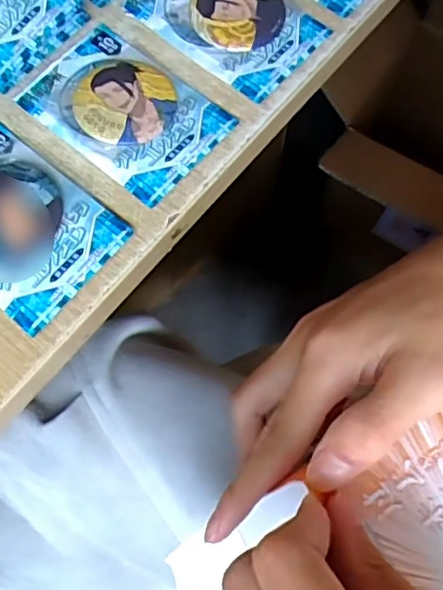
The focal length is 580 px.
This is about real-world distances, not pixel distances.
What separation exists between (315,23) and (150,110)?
0.377ft

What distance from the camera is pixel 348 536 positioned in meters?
0.211

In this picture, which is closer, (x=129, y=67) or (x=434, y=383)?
(x=434, y=383)

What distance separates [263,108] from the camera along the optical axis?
31.4cm

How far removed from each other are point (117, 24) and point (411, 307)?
0.774 feet

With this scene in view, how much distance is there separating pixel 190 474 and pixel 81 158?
0.587 feet

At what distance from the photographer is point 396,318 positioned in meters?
0.234

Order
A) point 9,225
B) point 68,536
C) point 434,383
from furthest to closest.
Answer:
point 68,536 > point 9,225 > point 434,383

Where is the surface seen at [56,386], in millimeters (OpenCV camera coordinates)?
(-94, 51, 335)

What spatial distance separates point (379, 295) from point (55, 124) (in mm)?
188

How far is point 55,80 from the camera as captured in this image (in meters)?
0.314

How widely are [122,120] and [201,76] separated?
5.6cm

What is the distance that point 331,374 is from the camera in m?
0.239

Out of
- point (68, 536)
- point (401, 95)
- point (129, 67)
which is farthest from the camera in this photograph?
point (401, 95)

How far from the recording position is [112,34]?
324mm

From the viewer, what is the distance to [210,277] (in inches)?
42.45

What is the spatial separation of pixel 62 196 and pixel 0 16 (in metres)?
0.107

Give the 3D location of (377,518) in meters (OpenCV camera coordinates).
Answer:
(0.060, 0.085, 0.235)

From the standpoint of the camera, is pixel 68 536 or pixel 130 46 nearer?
pixel 130 46

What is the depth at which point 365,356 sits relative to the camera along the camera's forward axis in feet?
0.769

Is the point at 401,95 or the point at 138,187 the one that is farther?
the point at 401,95

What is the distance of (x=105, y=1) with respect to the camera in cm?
33.3

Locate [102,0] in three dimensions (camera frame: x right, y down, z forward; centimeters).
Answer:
(-7.1, -17.5, 33.2)
